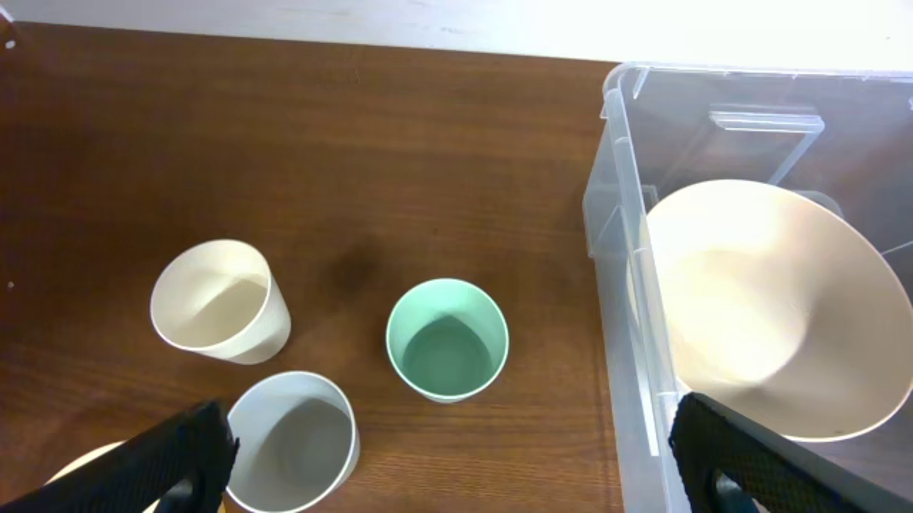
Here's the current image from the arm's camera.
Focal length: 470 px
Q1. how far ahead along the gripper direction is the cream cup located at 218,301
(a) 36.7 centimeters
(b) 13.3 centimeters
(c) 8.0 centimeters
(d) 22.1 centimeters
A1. d

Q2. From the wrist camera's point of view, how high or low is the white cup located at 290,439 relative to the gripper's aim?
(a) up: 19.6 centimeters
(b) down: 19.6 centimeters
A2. b

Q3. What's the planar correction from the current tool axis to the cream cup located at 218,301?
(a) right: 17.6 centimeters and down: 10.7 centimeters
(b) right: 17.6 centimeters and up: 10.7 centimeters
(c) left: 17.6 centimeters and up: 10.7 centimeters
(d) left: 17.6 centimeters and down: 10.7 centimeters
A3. d

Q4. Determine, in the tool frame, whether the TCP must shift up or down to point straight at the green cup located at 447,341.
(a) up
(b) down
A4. b

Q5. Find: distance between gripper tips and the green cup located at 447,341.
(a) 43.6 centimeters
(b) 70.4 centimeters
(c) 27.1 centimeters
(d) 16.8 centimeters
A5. c

